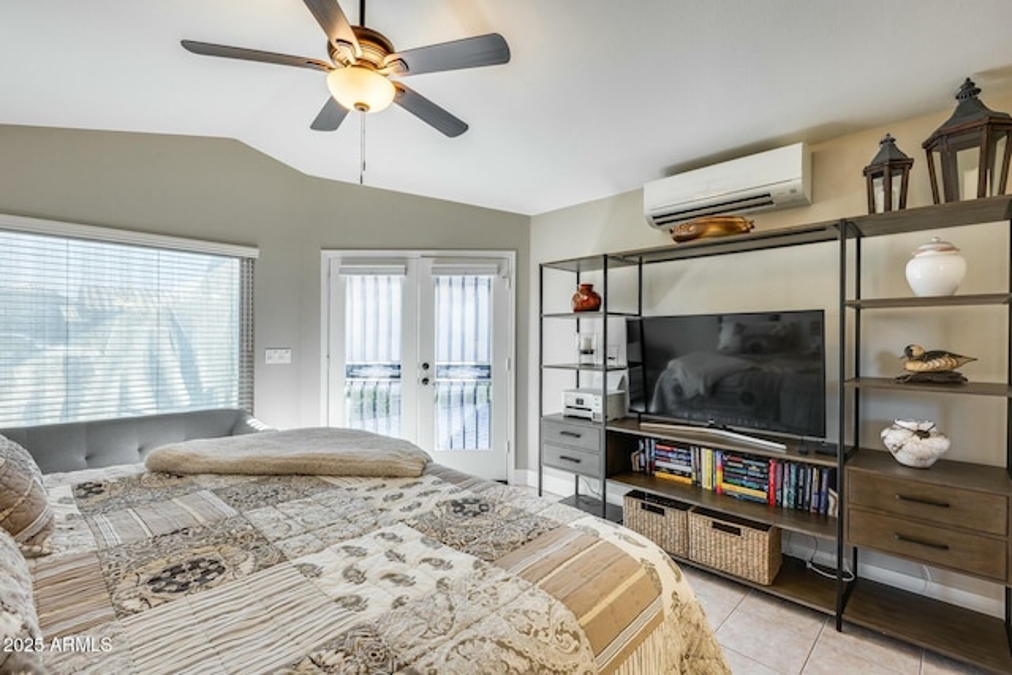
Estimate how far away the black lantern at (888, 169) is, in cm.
198.8
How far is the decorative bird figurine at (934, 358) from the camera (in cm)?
189.0
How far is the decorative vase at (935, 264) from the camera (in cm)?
185.4
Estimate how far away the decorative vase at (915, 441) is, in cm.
191.3
